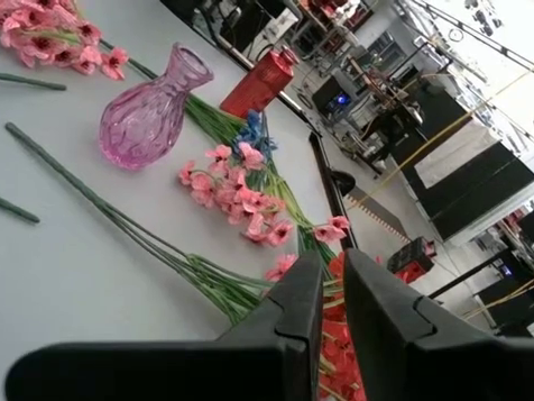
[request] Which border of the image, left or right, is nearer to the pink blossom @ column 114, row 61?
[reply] Left.
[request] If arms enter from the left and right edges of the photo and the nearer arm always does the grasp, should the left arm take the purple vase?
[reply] Yes.
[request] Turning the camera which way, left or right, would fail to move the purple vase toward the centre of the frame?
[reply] Right.
